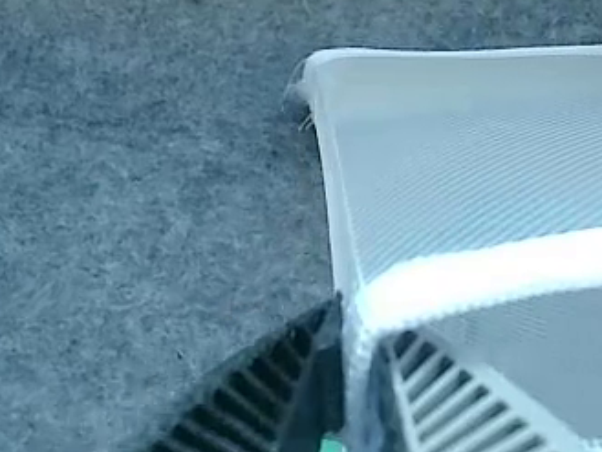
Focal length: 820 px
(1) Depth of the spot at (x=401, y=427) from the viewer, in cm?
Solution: 10.5 centimetres
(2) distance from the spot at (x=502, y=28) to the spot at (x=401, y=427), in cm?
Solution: 24.2 centimetres
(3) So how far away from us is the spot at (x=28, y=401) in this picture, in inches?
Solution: 12.0 inches
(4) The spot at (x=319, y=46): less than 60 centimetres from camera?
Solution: Yep
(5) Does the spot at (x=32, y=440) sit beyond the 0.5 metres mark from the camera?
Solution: Nope
